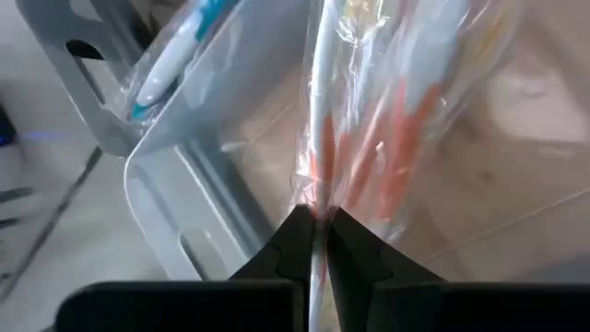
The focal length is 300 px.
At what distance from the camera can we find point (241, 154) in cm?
20.1

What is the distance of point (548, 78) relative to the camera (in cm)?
11.9

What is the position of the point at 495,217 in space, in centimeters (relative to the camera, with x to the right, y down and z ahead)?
(9.3, 2.3, 13.8)

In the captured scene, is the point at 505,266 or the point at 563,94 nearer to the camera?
the point at 563,94

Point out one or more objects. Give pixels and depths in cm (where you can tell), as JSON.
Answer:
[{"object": "red-and-white toothbrush", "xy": [317, 120]}, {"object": "white shaft", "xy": [316, 205], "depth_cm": 10.3}]

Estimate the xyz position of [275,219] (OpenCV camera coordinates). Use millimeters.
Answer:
(-14, 33, 197)

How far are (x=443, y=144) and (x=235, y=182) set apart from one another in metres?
0.131

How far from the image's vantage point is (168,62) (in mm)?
166

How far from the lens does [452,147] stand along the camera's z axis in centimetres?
14.1

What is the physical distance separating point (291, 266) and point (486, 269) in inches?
5.04

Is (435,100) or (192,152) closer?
(435,100)

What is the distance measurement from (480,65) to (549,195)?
6.3cm

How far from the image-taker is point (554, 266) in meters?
0.131

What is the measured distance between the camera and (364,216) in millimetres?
138

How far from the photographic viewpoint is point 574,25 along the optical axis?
11.3 centimetres

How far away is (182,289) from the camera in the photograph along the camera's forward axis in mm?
35

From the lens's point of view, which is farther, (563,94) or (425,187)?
(425,187)

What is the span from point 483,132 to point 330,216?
0.089m
